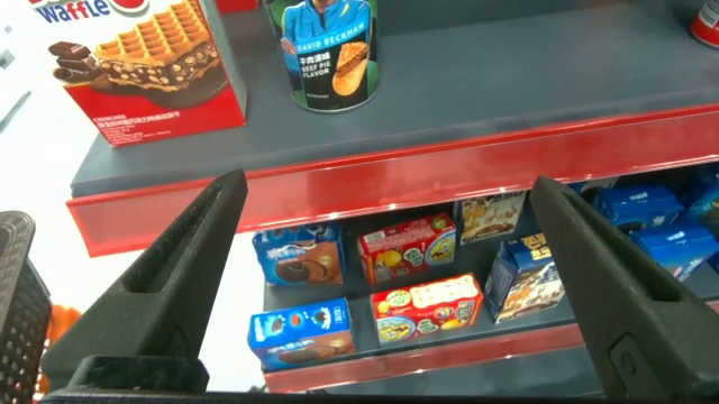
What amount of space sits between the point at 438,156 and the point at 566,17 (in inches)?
8.09

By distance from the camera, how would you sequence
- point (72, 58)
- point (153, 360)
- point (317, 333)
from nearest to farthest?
point (153, 360), point (72, 58), point (317, 333)

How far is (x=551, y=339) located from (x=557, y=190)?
1.755 ft

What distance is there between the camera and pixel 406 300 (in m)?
0.494

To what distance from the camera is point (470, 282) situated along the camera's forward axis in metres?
0.501

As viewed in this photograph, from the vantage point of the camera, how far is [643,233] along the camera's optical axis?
1.685 feet

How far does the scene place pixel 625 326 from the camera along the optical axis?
79 millimetres

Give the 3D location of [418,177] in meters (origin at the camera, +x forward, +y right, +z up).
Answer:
(0.228, 0.037, 0.018)

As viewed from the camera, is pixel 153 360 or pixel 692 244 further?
pixel 692 244

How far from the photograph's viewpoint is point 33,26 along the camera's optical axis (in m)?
0.176

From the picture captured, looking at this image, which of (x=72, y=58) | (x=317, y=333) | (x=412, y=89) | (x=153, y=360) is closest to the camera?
(x=153, y=360)

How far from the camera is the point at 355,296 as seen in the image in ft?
1.949

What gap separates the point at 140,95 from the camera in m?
0.213

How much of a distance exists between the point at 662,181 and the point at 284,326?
2.030 feet

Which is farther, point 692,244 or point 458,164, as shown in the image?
point 692,244

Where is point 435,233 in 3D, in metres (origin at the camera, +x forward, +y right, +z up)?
(0.563, 0.116, -0.042)

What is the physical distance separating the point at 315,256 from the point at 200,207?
47.3 cm

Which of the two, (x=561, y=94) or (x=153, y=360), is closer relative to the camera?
(x=153, y=360)

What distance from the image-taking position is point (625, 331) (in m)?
0.079

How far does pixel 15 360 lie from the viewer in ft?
0.829

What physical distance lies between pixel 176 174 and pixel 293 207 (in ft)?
0.241

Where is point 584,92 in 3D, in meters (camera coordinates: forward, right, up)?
(0.240, 0.149, 0.076)

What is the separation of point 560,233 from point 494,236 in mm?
571
